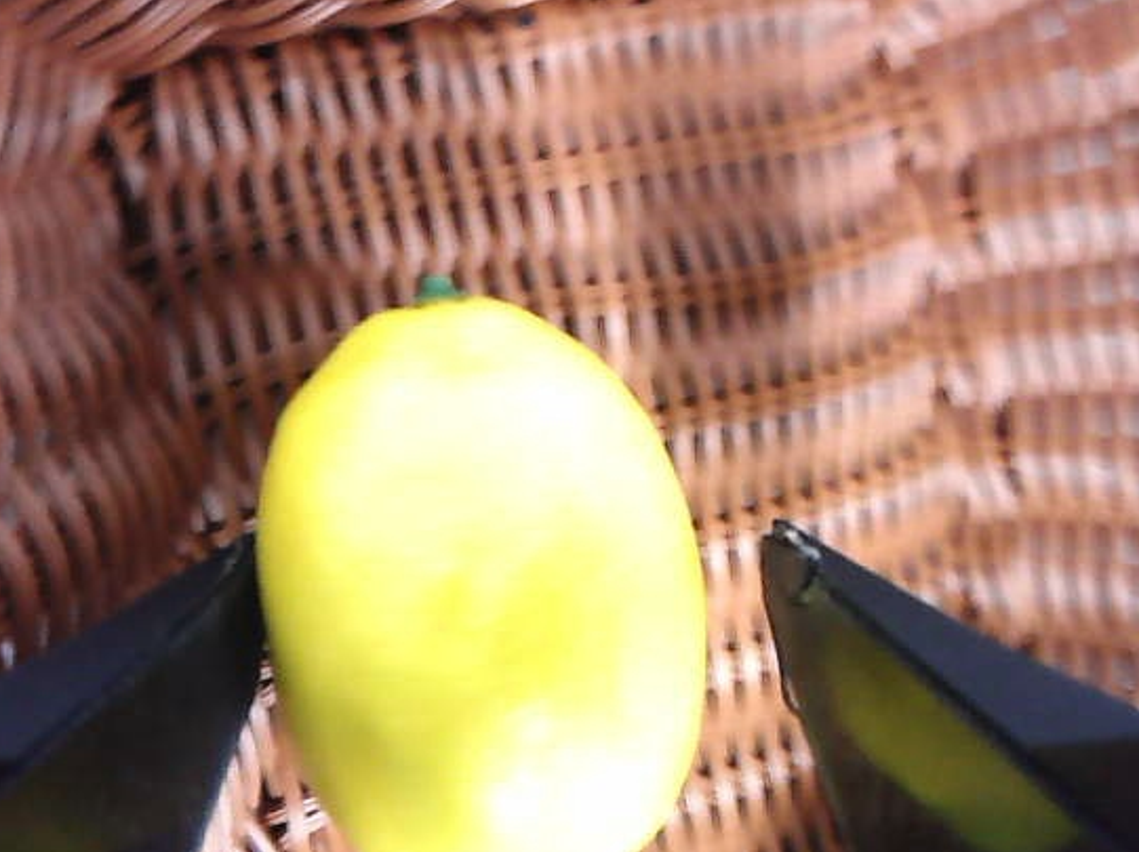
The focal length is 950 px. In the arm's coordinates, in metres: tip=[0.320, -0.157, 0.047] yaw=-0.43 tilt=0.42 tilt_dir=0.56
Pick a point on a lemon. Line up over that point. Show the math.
Lemon: at (485, 583)
Spot straight below the gripper: (520, 556)
Gap right in the picture: about -0.010 m
Gap up in the picture: about 0.002 m
Picture right, in the arm's axes = (cos(yaw), sin(yaw)) = (cos(-0.43), sin(-0.43)) = (0.909, -0.417)
Picture up, in the arm's axes = (-sin(yaw), cos(yaw)) = (0.417, 0.909)
Move = gap right * picture right + gap up * picture up = -0.010 * (0.909, -0.417) + 0.002 * (0.417, 0.909) = (-0.008, 0.006) m
Target = tip + move = (0.320, -0.157) + (-0.008, 0.006) = (0.312, -0.151) m
Length of the move = sqrt((-0.008)^2 + 0.006^2) = 0.010 m
Lined up to begin with (within 0.02 m)? 0.010 < 0.02, so yes
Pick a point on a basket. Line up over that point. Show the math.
Basket: at (529, 110)
Spot straight below the gripper: (520, 556)
Gap right in the picture: about 0.009 m
Gap up in the picture: about 0.069 m
Picture right, in the arm's axes = (cos(yaw), sin(yaw)) = (cos(-0.43), sin(-0.43)) = (0.909, -0.417)
Picture up, in the arm's axes = (-sin(yaw), cos(yaw)) = (0.417, 0.909)
Move = gap right * picture right + gap up * picture up = 0.009 * (0.909, -0.417) + 0.069 * (0.417, 0.909) = (0.037, 0.059) m
Target = tip + move = (0.320, -0.157) + (0.037, 0.059) = (0.357, -0.098) m
Length of the move = sqrt(0.037^2 + 0.059^2) = 0.070 m
Lined up to begin with (within 0.02 m)? 0.070 >= 0.02, so no
